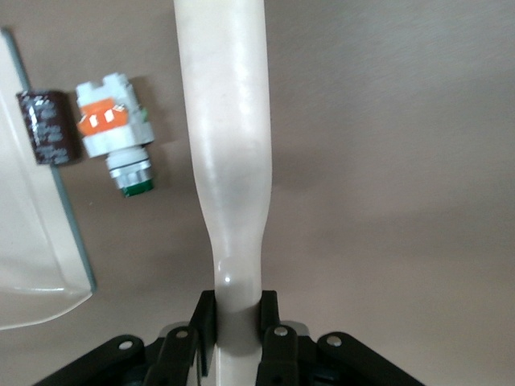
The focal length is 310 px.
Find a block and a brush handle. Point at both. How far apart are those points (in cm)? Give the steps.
Block: at (48, 128), depth ≈ 23.5 cm
Brush handle: at (229, 145), depth ≈ 12.7 cm
Gap in the image plane ≈ 15.1 cm
Depth gap = 23.5 - 12.7 = 10.8 cm
Straight-line distance = √(gap in the image plane² + depth gap²) = √(15.1² + 10.8²) = 18.6 cm
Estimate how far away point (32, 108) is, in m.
0.230
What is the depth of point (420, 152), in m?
0.212
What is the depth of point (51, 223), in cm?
25.9
